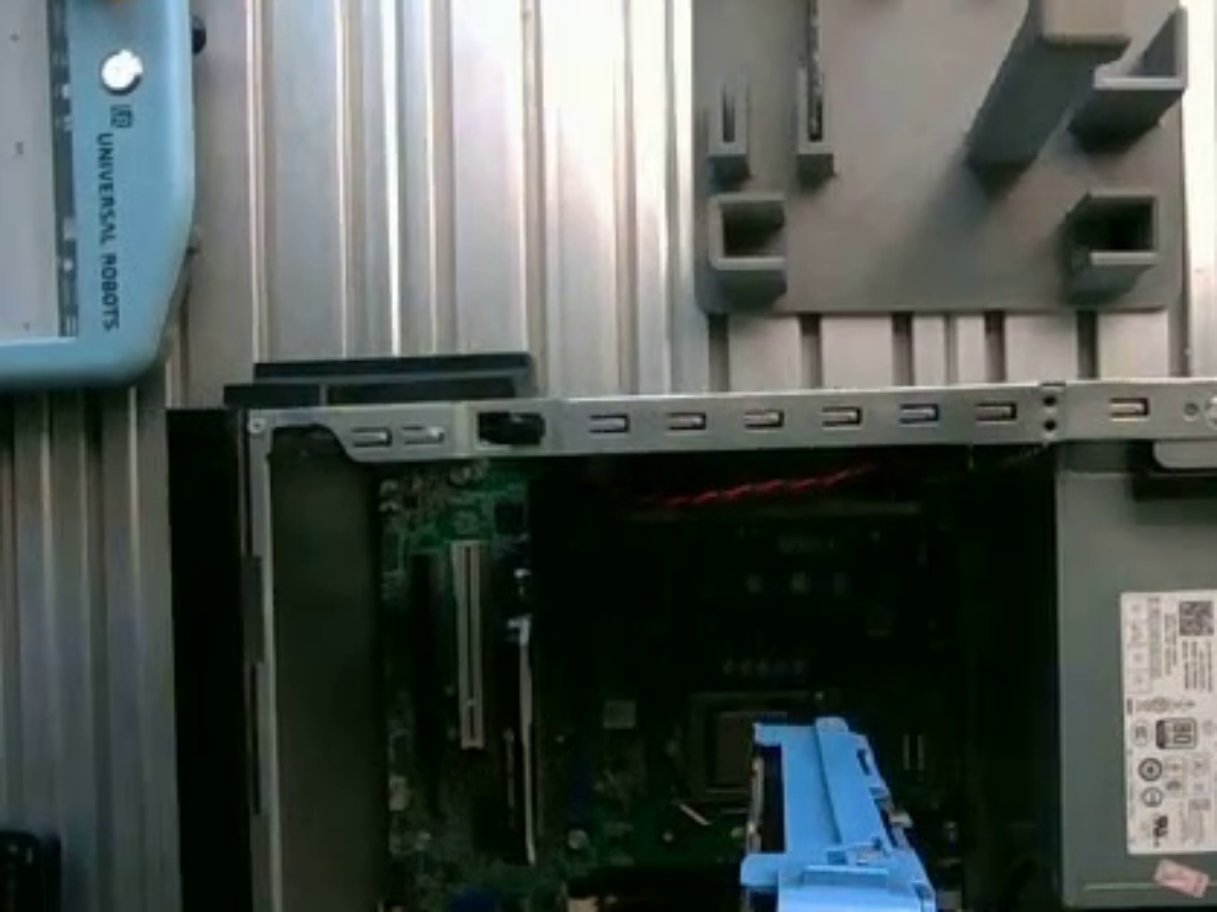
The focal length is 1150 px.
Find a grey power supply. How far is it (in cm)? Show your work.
Location: (1195, 701)
Edges: (1195, 502), (1200, 879)
Span in the image = √((1200 - 1195)² + (879 - 502)²) = 377 px
Real span ≈ 11.2 cm
Distance from the camera = focal length · real span / span in the image = 1150 · 11.2 / 377 = 34.2 cm
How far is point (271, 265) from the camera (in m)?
0.504
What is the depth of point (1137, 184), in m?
0.488
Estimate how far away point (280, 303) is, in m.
0.501
